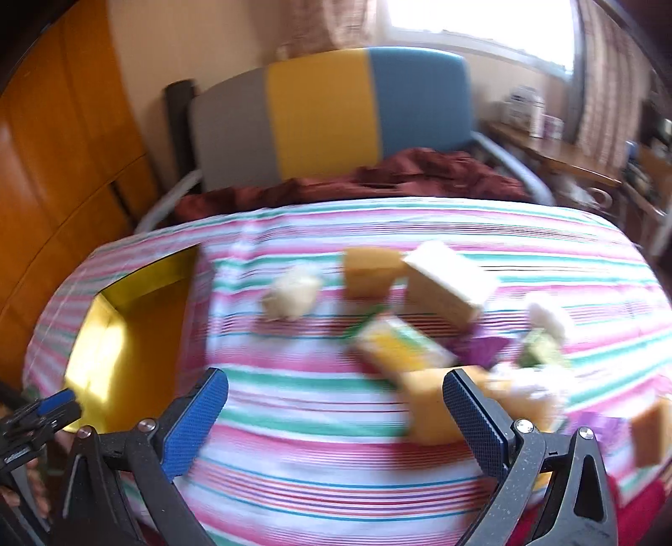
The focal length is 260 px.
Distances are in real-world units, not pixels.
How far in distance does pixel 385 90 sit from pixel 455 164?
413mm

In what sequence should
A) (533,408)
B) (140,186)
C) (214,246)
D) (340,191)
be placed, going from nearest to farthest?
(533,408) < (214,246) < (340,191) < (140,186)

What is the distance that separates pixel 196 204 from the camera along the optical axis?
57.8cm

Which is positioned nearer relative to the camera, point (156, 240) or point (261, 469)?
point (261, 469)

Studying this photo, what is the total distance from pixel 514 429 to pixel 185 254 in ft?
1.371

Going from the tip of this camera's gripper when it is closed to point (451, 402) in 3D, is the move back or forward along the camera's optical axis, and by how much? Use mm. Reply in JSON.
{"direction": "back", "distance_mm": 31}

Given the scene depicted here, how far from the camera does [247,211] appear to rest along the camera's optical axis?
53.3 centimetres

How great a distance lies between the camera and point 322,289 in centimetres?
32.0

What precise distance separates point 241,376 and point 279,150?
869mm

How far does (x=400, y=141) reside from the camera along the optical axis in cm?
78.7

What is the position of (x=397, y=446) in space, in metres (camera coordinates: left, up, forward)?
(-0.054, -0.130, 0.188)

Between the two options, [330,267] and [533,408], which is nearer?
[533,408]

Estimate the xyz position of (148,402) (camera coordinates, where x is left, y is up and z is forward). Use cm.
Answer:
(23.3, -13.6, 24.0)

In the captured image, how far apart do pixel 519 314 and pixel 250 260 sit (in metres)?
0.389

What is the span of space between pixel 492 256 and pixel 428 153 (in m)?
0.364

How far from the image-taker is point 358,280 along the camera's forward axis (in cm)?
27.8

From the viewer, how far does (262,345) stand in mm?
274

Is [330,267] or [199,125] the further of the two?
[199,125]

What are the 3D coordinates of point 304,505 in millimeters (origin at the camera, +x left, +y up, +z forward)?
(24, -175, 160)

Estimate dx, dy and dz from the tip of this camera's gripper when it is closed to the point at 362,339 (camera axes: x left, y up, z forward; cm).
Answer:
(-2.7, -0.8, 12.1)

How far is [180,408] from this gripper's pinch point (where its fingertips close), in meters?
0.079

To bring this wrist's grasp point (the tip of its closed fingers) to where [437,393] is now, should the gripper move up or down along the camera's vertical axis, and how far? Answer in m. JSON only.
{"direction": "down", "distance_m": 0.038}

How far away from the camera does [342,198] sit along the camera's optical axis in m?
0.476

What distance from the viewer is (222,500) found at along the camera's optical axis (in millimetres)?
163

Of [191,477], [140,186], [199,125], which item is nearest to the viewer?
[191,477]

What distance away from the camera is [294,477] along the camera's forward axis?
0.178 m

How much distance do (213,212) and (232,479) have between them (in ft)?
1.919
